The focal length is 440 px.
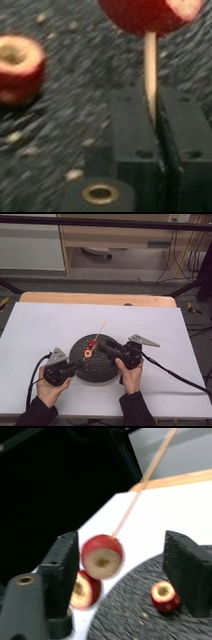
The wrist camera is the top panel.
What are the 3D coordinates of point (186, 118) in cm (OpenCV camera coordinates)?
(1.7, 0.2, 9.0)

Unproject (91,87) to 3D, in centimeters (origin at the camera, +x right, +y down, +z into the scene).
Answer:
(-0.7, -0.9, 21.1)

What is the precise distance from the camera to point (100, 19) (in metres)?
0.24

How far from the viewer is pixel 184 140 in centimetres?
8.2

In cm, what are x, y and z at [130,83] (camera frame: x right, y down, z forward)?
(1.2, -1.1, 21.9)

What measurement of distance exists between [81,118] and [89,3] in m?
0.08

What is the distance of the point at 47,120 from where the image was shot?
0.19 metres

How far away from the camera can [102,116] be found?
0.659ft

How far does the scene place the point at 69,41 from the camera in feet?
0.75

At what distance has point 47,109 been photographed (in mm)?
196

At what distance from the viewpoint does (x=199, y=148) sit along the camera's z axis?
8.0 cm

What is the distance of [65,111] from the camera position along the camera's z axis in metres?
0.20

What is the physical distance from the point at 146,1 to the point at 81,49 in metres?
0.14

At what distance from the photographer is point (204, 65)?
0.23 meters
